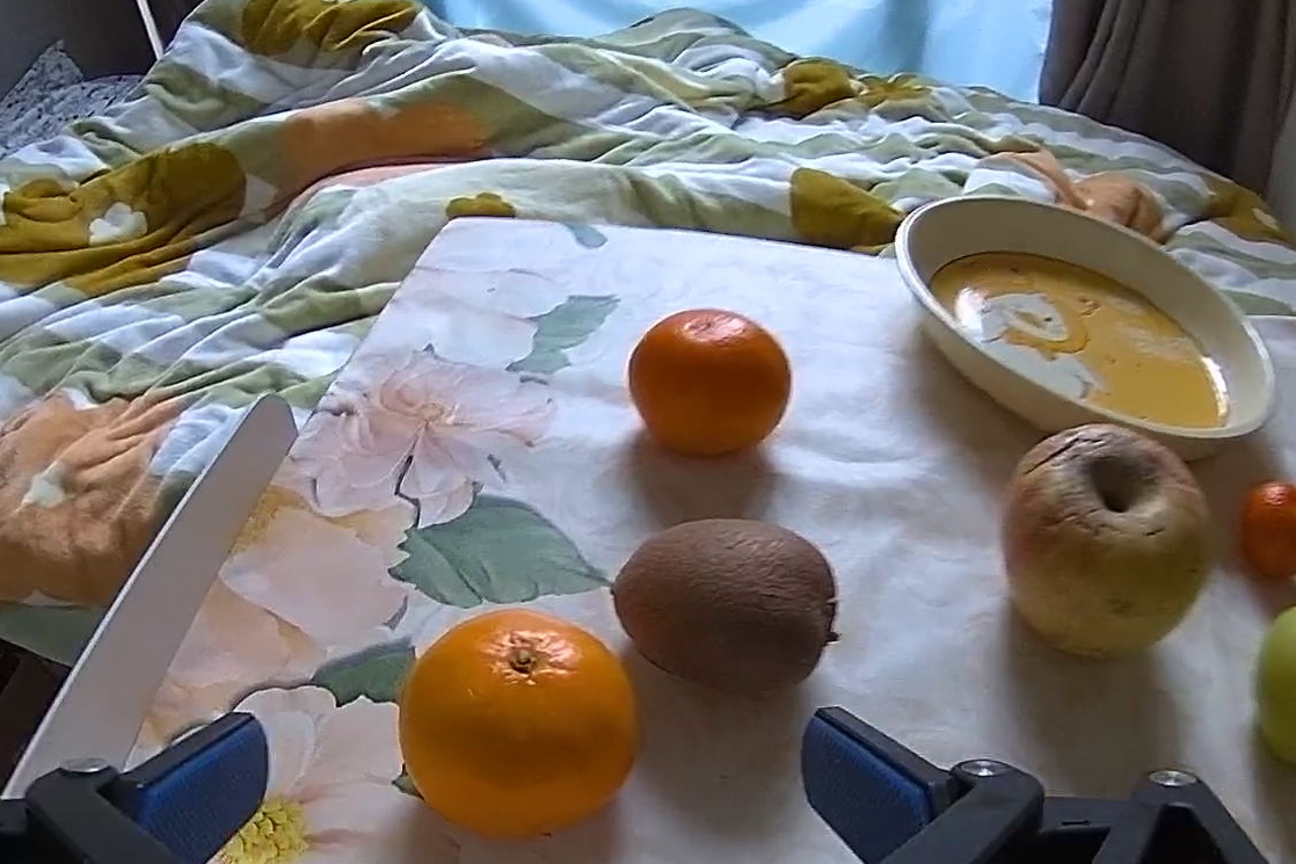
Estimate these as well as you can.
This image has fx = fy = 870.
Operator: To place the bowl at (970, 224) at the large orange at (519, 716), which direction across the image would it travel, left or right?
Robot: Left.
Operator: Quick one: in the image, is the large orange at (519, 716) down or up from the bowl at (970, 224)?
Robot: Down.
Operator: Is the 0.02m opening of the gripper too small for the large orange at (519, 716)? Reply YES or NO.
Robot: YES.
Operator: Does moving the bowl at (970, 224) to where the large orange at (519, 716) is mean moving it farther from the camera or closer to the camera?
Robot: Closer.
